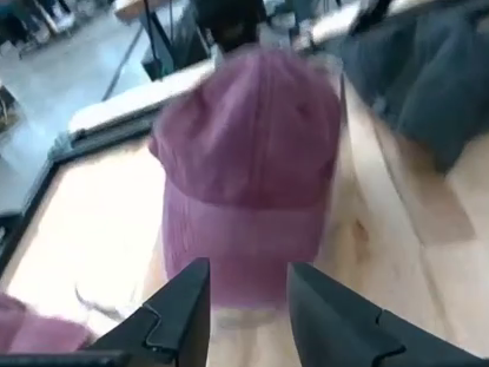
> Using the hat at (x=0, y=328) as the origin, is the dark cloth at (x=458, y=67) up or down along the image's vertical axis?
A. down B. up
B. up
> In what sideways direction, relative to this photo, does the dark cloth at (x=458, y=67) have to be moved to line up with the gripper?
A. right B. left
B. left
> Toward which side of the image, left or right, must the hat move to be horizontally centred?
A. left B. right
B. right
